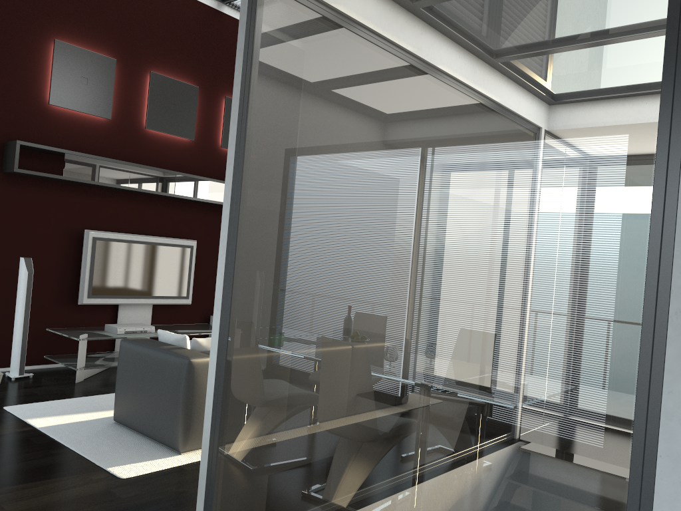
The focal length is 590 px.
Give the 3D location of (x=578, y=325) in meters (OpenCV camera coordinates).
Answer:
(0.65, 0.19, 1.60)

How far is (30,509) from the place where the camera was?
3017mm

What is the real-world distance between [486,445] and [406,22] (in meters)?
1.41

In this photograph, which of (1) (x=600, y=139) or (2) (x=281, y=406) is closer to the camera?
(1) (x=600, y=139)

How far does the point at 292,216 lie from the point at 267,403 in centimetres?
76

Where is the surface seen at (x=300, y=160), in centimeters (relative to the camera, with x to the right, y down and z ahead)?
(-16, -38, 234)

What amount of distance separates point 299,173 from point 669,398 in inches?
58.2

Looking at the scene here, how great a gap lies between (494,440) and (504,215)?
2.18 feet

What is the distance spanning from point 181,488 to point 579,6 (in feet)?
10.4

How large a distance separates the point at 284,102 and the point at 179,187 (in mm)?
4898

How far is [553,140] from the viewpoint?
5.51 ft

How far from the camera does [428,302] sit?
191 centimetres

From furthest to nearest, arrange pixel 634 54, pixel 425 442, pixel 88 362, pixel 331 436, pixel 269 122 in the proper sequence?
pixel 88 362
pixel 269 122
pixel 331 436
pixel 425 442
pixel 634 54

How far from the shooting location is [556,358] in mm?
1636

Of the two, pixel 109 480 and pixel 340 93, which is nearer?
pixel 340 93

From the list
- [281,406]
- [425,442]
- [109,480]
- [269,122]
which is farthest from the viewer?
[109,480]

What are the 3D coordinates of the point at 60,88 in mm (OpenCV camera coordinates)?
(-2918, -1745, 6154)

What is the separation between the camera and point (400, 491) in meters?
1.94

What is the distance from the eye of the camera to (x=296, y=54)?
2.39 meters

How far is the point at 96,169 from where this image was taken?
624cm

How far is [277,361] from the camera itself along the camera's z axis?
235cm

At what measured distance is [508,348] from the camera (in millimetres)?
1729

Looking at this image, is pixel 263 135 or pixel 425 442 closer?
pixel 425 442
